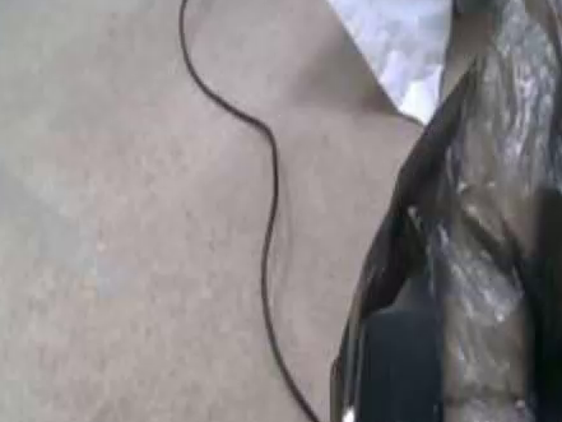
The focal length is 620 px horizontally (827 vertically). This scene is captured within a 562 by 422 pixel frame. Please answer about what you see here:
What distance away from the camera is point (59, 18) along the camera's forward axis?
131.9 cm

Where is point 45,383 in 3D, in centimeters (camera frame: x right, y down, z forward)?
(-26.7, 15.1, 77.6)

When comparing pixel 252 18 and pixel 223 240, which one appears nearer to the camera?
pixel 223 240

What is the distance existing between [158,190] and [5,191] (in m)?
0.25

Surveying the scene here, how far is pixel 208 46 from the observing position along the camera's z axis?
1119 millimetres

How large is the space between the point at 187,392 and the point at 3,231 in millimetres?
407

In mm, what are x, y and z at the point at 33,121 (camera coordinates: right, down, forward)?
(-393, -106, 1121)

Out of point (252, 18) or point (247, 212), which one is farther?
point (252, 18)

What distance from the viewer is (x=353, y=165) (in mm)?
843

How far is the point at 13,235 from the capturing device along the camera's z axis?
3.151ft

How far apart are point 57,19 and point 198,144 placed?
1.658 feet

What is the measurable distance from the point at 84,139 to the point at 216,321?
0.41 metres

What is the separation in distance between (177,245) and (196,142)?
16.3cm

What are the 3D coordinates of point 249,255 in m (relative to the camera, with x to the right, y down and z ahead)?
(-0.036, 0.042, 0.802)

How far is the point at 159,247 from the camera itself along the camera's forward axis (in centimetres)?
85.7

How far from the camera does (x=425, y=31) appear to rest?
858 mm

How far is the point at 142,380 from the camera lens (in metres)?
0.73

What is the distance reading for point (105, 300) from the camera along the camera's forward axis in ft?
2.73

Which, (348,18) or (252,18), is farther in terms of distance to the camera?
(252,18)

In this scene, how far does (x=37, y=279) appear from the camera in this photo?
88.6cm

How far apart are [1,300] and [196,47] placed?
440 mm
